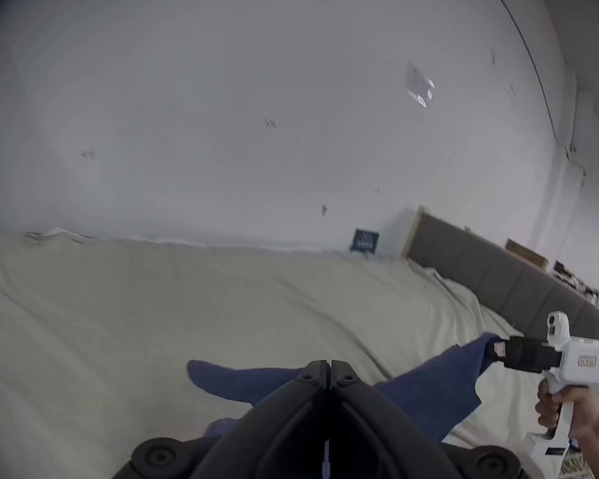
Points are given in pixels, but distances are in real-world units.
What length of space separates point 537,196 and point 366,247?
368.6 centimetres

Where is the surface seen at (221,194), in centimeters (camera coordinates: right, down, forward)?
(-28.8, -16.7, 85.2)

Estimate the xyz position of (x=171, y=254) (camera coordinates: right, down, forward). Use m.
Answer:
(-0.384, 0.038, 0.655)

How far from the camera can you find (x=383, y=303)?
70.3cm

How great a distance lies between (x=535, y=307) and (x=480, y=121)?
1402 mm

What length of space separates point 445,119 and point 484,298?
105.4cm

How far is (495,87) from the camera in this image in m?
1.218

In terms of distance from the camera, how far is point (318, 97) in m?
0.851

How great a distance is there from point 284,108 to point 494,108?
1751 millimetres

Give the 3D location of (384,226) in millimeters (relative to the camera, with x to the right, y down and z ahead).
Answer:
(464, -77, 1262)

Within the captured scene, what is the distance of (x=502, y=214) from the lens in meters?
1.957

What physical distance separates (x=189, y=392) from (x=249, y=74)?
0.914 m

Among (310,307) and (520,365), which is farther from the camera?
(310,307)

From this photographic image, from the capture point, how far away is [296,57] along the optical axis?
747mm

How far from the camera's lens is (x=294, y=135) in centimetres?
88.1

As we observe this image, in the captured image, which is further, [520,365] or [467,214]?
[467,214]

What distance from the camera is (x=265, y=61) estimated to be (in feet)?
2.348

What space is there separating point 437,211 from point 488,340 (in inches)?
53.81

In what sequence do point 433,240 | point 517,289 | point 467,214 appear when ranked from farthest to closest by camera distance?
1. point 467,214
2. point 433,240
3. point 517,289

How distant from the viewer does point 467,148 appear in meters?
1.329

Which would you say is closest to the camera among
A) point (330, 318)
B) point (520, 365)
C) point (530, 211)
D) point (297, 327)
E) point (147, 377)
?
point (520, 365)

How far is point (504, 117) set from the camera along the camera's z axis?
1383mm

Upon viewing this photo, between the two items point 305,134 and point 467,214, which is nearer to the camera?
point 305,134
